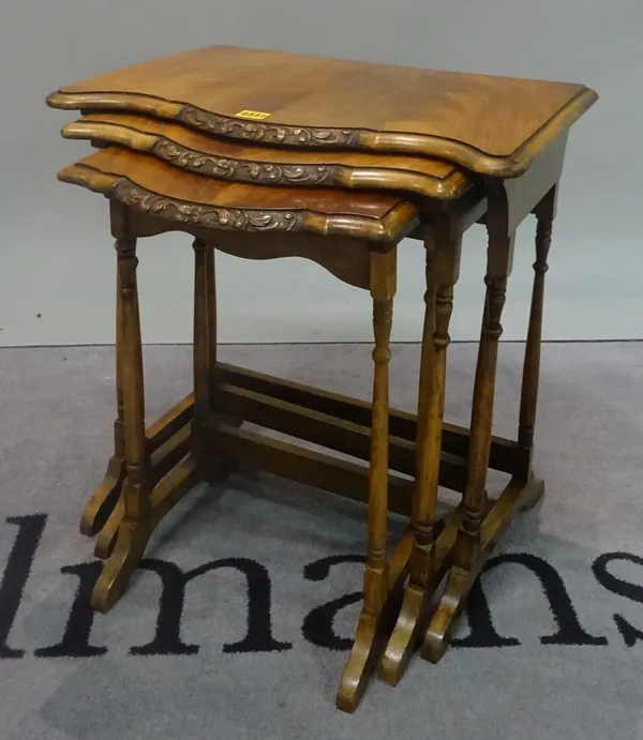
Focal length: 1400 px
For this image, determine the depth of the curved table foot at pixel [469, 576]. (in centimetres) About 139.8 centimetres from the camera.
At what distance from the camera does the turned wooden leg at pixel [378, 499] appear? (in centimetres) Somewhere near 127.8 centimetres.
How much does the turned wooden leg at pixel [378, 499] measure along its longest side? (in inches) 16.8 inches end to end.
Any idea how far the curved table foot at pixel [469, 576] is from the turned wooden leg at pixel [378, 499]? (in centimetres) I get 17.8 centimetres.
